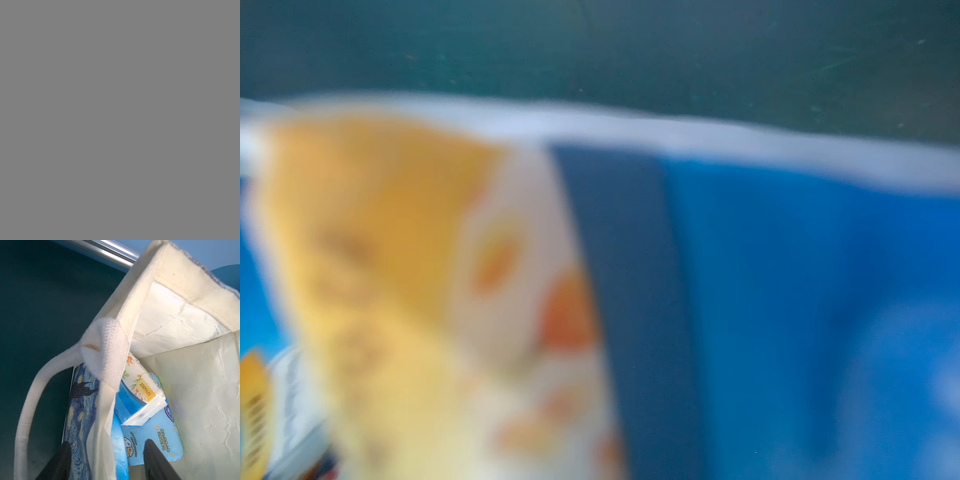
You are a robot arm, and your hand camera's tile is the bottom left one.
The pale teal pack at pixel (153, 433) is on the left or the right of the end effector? right
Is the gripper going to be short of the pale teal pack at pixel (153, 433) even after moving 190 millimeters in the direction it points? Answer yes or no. no
